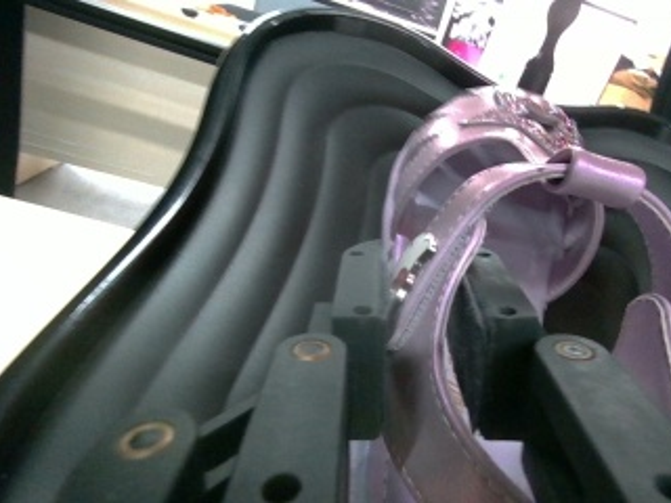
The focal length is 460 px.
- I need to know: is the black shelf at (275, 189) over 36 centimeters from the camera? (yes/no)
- no
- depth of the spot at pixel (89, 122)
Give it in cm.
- 137.5 centimeters
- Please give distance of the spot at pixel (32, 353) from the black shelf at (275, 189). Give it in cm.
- 9.0 centimeters
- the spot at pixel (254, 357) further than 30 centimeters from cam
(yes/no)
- no
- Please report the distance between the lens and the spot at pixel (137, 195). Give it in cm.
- 161.5 centimeters
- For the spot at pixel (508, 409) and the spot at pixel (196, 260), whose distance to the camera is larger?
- the spot at pixel (196, 260)
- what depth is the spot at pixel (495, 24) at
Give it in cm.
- 134.8 centimeters
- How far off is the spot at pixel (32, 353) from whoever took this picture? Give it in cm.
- 11.8 centimeters
